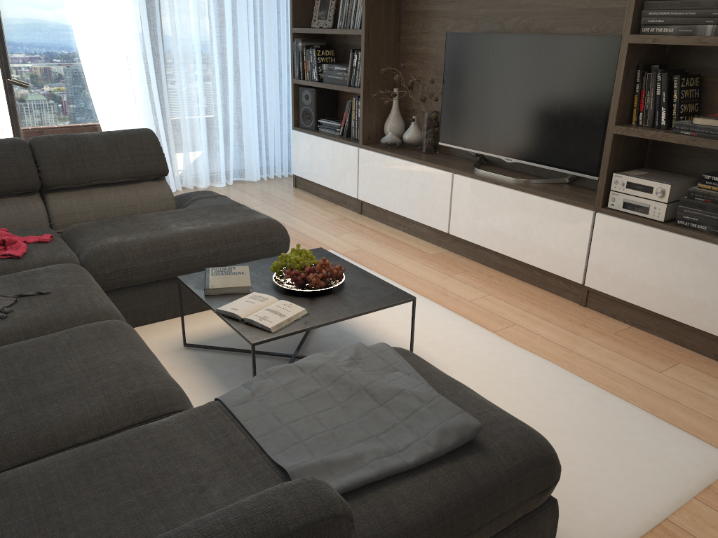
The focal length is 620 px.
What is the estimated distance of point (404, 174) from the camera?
417 cm

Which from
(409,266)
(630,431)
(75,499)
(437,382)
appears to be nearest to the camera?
(75,499)

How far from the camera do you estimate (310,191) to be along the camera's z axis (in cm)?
529

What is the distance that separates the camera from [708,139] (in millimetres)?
2543

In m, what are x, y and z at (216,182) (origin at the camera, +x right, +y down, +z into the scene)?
(-1.23, -0.75, 5.37)

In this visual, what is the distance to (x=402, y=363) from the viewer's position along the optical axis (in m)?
1.74

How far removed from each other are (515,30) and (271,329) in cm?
249

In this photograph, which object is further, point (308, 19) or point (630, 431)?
point (308, 19)

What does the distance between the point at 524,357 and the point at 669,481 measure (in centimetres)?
82

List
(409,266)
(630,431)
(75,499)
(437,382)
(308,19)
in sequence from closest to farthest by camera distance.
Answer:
(75,499) → (437,382) → (630,431) → (409,266) → (308,19)

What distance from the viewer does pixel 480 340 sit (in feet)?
9.21

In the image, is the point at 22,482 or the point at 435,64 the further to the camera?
the point at 435,64

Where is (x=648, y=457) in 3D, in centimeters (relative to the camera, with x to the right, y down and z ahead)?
(95, 62, 205)

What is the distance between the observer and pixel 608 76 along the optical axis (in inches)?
119

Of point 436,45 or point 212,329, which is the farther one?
point 436,45

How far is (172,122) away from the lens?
514 centimetres

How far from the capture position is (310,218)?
4.59 metres

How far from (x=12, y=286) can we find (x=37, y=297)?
0.17 metres

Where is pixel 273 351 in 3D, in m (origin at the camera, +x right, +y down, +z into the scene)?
(-0.37, 0.35, 2.67)

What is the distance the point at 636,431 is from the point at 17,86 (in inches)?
190

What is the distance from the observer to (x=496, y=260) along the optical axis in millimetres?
3660

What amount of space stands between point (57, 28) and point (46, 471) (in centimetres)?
439

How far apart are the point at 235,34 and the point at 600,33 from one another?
10.3 ft
